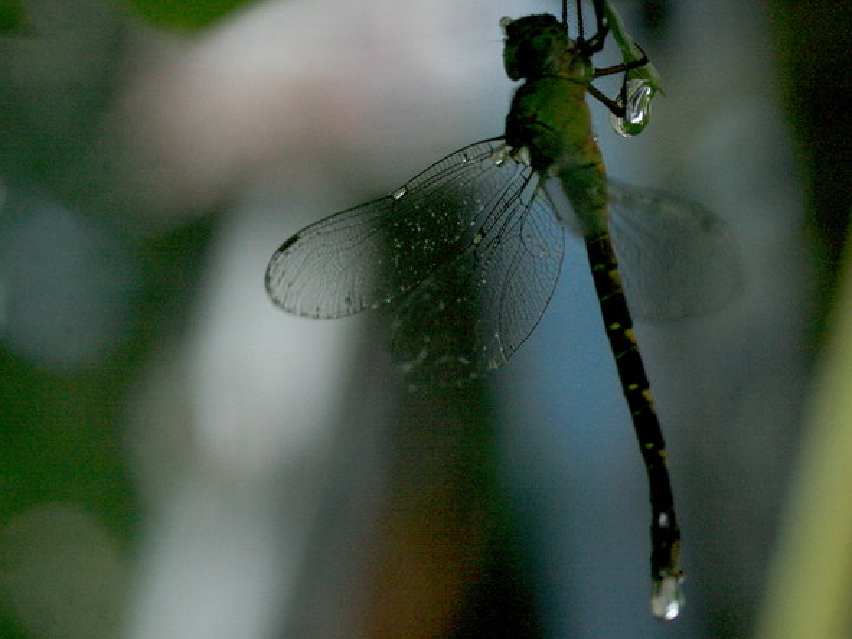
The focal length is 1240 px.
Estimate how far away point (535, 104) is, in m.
0.127
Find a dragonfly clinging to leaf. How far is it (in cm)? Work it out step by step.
Pixel: (519, 245)
Opposite edges: (444, 159), (681, 603)
Size in pixels = √((681 − 444)² + (603 − 159)²) = 503 px
Real size ≈ 5.2 cm
Distance = focal length × real size / size in pixels = 1240 × 5.2 / 503 = 12.8 cm
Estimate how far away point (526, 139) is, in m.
0.127
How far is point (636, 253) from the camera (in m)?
0.129
